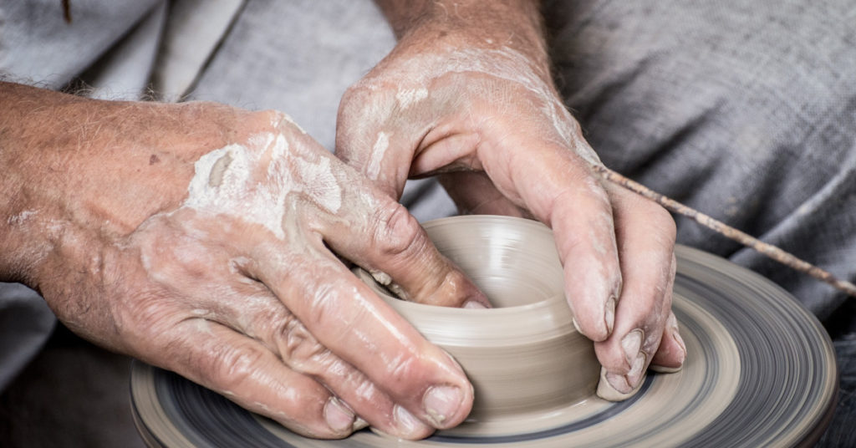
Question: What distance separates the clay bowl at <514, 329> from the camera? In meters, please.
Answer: 0.449m.

